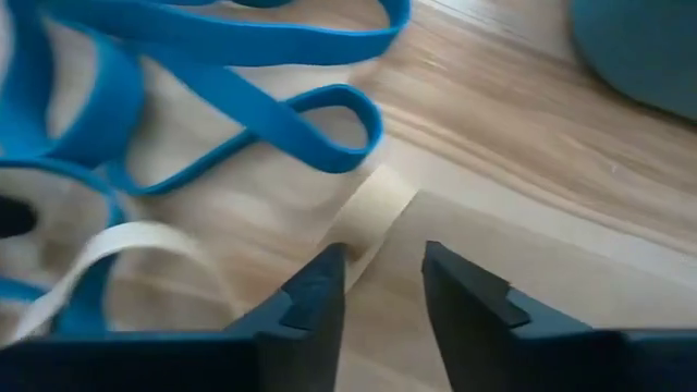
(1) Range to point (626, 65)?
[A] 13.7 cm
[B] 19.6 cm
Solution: A
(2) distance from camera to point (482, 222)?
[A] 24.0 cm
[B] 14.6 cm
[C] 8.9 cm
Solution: B
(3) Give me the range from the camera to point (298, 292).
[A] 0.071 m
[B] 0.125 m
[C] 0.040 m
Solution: A
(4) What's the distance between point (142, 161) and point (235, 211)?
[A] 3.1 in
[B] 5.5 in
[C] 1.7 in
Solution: C
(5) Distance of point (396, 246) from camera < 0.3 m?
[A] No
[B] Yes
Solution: B
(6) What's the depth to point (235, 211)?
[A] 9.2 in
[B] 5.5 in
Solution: B
